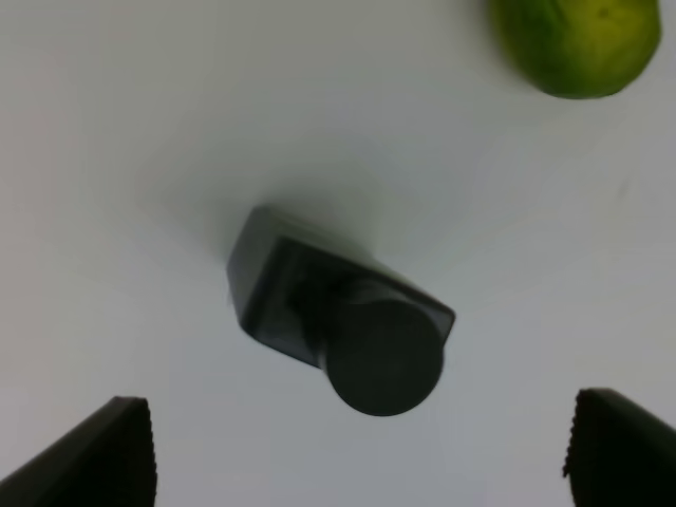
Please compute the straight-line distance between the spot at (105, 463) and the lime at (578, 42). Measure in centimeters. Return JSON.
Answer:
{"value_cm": 22.3}
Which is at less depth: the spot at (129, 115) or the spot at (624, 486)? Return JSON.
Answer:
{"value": "spot at (624, 486)"}
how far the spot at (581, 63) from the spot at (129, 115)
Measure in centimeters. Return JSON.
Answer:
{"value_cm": 17.8}
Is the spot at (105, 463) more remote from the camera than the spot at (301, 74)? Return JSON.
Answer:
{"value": false}
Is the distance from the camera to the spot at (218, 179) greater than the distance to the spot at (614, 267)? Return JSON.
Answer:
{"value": false}
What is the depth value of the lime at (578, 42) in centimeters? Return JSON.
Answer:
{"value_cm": 24.5}
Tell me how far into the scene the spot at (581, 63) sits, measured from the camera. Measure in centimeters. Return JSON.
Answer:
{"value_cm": 25.0}
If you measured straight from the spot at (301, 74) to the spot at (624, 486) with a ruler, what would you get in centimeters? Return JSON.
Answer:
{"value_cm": 21.0}
